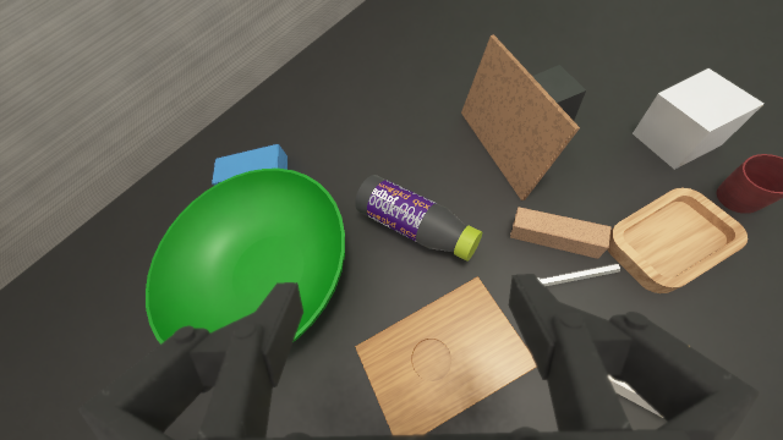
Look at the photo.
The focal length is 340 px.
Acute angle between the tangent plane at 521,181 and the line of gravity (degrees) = 20
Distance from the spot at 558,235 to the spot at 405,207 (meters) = 0.135
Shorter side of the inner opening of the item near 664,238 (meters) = 0.050
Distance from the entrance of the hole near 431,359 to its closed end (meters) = 0.005
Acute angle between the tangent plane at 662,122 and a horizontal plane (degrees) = 90
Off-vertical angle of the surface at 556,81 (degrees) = 90
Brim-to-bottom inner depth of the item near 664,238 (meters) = 0.010
